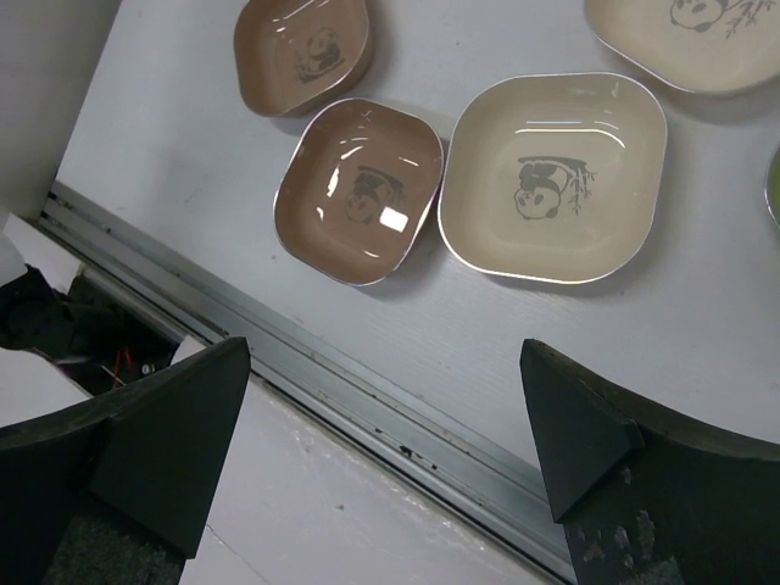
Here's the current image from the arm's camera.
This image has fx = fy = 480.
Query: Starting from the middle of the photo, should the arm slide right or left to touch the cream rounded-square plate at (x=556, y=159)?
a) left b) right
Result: b)
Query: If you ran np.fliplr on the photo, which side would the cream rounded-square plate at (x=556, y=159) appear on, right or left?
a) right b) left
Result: b)
